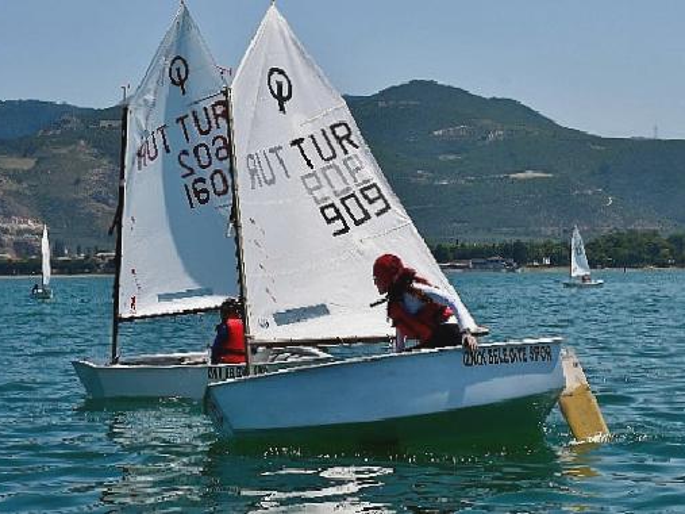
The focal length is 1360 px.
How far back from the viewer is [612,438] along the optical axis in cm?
1994

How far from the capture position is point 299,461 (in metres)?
18.3

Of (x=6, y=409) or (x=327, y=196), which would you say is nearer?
(x=327, y=196)

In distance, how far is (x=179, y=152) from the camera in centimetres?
2594

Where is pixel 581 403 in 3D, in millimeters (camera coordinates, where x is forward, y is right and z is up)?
(19689, 3471, -2128)

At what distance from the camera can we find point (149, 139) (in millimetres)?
26644

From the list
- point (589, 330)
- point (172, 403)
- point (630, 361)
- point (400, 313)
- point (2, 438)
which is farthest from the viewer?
point (589, 330)

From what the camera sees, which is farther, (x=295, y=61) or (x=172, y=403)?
(x=172, y=403)

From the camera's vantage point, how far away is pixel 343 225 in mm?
20443

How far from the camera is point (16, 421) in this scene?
2449 cm

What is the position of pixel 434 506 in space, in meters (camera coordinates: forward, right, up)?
(15.45, 1.04, -2.83)

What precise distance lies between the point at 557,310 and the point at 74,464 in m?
57.8

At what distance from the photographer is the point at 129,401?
87.1ft

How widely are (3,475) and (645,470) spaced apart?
27.9 feet

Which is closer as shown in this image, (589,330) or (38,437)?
(38,437)

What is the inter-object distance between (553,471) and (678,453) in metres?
2.34

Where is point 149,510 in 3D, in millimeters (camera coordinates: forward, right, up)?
(15870, -2243, -2942)

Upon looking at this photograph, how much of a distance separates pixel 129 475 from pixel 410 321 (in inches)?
169

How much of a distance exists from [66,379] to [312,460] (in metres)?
16.2

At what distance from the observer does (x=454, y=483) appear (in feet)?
54.4

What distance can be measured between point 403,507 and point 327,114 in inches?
287

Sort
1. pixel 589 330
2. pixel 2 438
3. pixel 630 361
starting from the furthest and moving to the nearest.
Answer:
pixel 589 330, pixel 630 361, pixel 2 438

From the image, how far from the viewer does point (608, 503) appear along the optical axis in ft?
50.8
